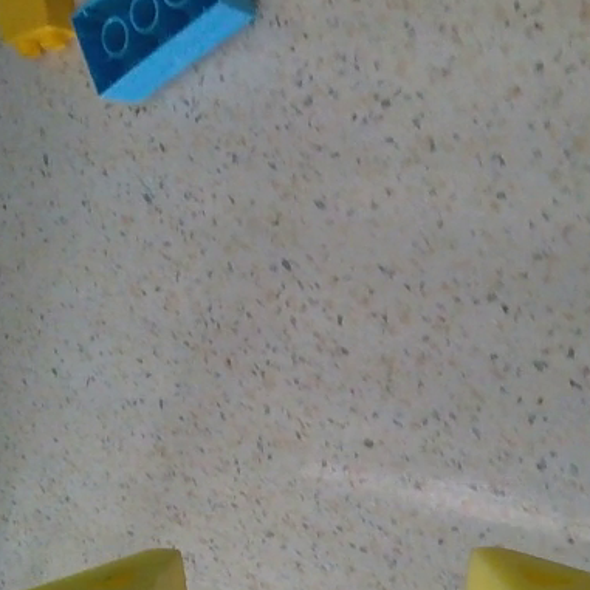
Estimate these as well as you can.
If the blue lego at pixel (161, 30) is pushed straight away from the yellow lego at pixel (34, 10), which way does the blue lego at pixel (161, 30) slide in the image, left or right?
right
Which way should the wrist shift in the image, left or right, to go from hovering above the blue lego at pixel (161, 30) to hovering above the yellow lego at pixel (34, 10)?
left
